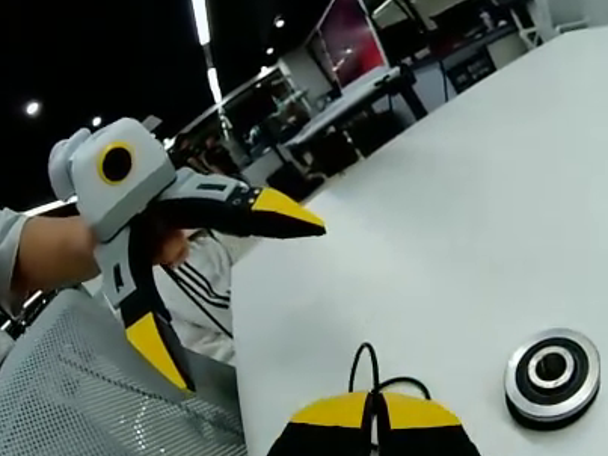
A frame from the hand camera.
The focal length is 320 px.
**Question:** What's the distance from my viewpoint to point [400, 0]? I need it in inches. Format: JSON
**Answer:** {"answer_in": 121.1}

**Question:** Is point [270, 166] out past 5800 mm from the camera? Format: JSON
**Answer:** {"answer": false}

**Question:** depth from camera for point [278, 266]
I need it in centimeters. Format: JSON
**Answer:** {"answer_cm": 41.2}

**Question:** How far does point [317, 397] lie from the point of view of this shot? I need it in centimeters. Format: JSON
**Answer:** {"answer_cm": 18.7}

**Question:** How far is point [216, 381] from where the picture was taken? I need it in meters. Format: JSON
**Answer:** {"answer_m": 0.272}

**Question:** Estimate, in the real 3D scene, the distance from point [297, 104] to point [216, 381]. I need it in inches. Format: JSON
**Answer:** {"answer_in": 156.5}

